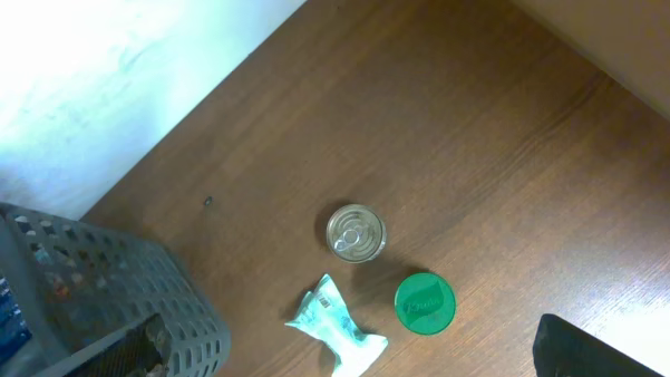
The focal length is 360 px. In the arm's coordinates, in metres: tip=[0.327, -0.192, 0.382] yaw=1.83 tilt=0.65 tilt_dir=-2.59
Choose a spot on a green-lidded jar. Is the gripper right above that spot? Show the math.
Green-lidded jar: at (425, 300)
Spot straight below the gripper: (414, 285)
Offset right in the picture ≈ 0.011 m
Offset up in the picture ≈ -0.015 m
Picture right, in the arm's axes = (cos(yaw), sin(yaw)) = (cos(1.83), sin(1.83)) = (-0.256, 0.967)
Picture up, in the arm's axes = (-sin(yaw), cos(yaw)) = (-0.967, -0.256)
Move = offset right · picture right + offset up · picture up = 0.011 · (-0.256, 0.967) + (-0.015) · (-0.967, -0.256) = (0.012, 0.014) m
Target = tip + move = (0.327, -0.192) + (0.012, 0.014) = (0.339, -0.178) m
Length of the move = √(0.012² + 0.014²) = 0.018 m
Lined up (within 0.02 m)? 0.018 < 0.02, so yes
